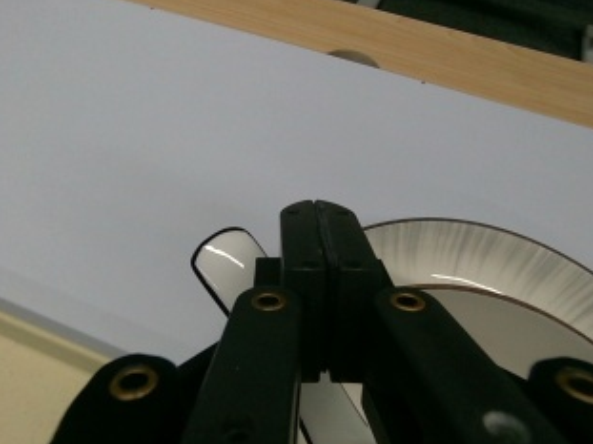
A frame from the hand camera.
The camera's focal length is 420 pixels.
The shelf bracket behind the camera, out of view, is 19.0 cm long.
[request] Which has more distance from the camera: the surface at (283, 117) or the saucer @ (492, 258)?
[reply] Of the two, the saucer @ (492, 258) and the surface at (283, 117), the farther is the surface at (283, 117).
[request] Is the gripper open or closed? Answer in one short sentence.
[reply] The gripper is closed.
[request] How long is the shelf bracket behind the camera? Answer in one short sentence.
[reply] The shelf bracket is 19.0 cm long.
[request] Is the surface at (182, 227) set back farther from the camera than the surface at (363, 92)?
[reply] nope
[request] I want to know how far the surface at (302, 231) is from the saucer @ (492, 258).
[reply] From the surface at (302, 231) to the saucer @ (492, 258) it is 11.9 centimetres.
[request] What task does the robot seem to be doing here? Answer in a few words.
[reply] Handling tableware
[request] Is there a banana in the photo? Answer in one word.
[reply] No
